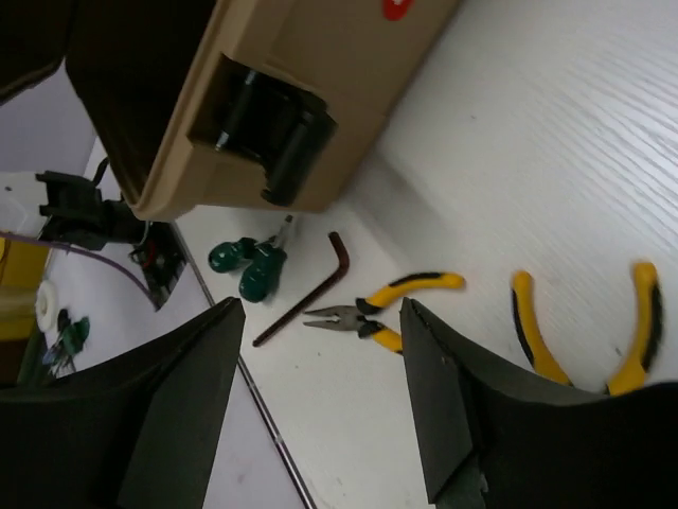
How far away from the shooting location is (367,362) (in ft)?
1.167

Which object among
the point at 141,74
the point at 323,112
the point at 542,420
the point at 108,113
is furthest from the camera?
the point at 141,74

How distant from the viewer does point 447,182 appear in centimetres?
31.1

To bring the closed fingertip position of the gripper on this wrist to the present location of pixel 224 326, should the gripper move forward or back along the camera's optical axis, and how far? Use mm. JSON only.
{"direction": "back", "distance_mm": 23}

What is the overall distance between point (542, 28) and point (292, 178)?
0.649 ft

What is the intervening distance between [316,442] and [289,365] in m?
0.077

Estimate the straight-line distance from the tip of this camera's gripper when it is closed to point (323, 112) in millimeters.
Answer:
107

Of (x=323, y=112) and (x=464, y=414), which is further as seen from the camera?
(x=323, y=112)

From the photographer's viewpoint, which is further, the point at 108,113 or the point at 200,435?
the point at 108,113

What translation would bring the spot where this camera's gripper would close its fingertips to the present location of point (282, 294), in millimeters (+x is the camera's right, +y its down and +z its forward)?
(-52, 18, 279)

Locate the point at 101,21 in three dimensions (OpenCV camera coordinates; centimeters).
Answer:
(-19.6, -19.6, 33.7)

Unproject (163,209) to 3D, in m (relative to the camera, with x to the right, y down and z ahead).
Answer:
(-0.106, -0.031, 0.249)

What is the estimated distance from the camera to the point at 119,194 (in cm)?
70.4

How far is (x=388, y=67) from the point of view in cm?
29.1

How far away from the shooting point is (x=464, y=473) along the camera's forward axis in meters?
0.079

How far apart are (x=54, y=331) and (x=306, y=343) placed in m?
0.696

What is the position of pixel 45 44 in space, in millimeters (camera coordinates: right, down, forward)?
(-228, -168, 318)

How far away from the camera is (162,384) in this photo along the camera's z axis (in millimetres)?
83

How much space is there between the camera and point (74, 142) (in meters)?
0.784

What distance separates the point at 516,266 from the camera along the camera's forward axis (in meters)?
0.277

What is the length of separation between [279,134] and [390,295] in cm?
16.1

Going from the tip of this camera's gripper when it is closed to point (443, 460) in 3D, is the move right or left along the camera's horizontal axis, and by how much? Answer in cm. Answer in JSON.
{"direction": "right", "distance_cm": 3.0}

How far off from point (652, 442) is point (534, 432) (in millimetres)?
16

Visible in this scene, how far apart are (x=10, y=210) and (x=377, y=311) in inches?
16.99

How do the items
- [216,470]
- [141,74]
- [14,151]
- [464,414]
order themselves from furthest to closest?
[14,151]
[216,470]
[141,74]
[464,414]

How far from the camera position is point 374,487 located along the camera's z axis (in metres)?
0.347
